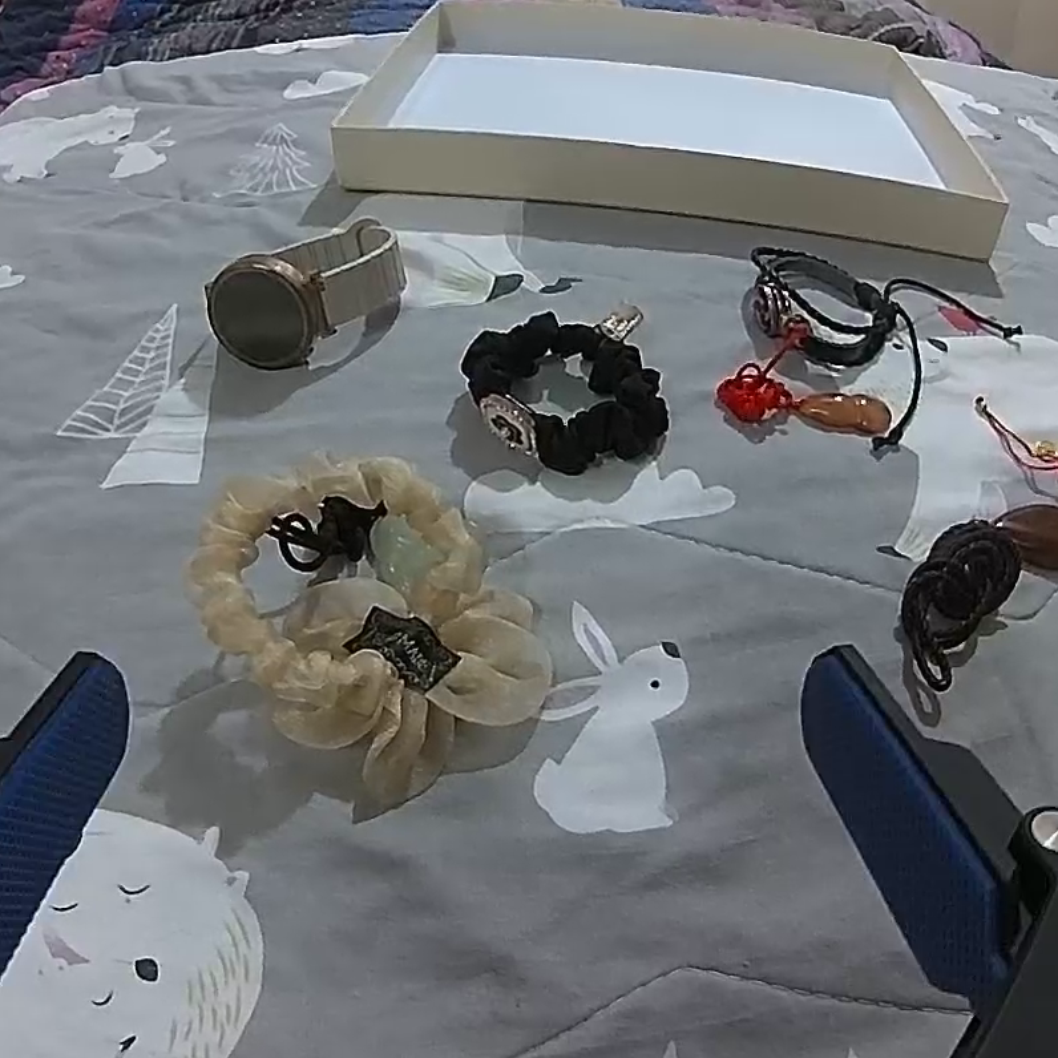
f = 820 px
Prompt: From this photo, how wide is the beige scrunchie? Measure in centimeters. A rough figure will do.
Response: 6 cm

Prompt: Quick one: depth of the beige scrunchie? Measure in centimeters. A rough figure will do.
Response: 20 cm

Prompt: Tell me the distance between the watch at (302,295) and the red-knot pendant at (806,406). Measure in centimeters. A rough figure will do.
Response: 18 cm

Prompt: What's farther from the viewpoint: the brown pendant at (1037,541) or the empty cream tray?
Response: the empty cream tray

